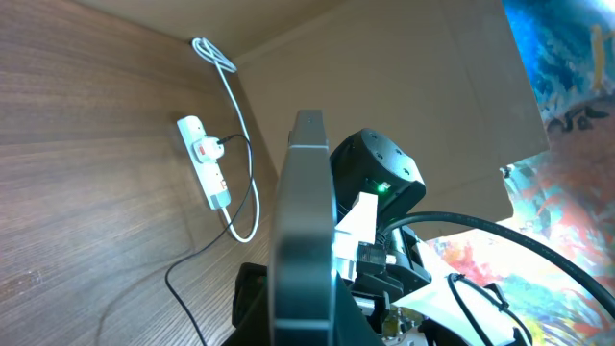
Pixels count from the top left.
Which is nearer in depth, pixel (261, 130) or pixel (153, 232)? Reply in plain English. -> Pixel (153, 232) is closer to the camera.
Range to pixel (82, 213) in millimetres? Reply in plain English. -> Maybe 398 millimetres.
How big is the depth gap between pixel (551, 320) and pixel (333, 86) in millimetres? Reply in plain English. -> Estimated 1298 millimetres.
